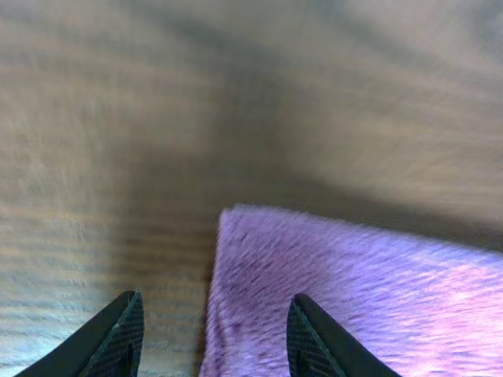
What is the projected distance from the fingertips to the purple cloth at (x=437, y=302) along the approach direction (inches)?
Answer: 1.8
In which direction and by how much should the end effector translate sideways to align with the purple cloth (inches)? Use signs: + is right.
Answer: 4.0
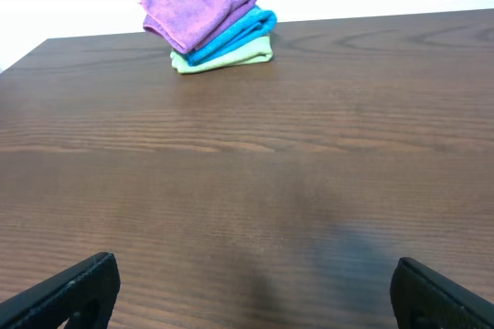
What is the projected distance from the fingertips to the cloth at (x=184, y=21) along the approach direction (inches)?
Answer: 15.2
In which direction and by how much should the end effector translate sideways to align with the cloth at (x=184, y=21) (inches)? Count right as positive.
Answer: -3.8
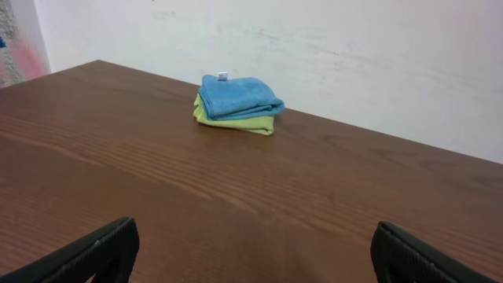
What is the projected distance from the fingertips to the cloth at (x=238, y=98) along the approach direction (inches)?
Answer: 15.8
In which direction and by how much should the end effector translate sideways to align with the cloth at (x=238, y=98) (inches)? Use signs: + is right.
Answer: -1.2
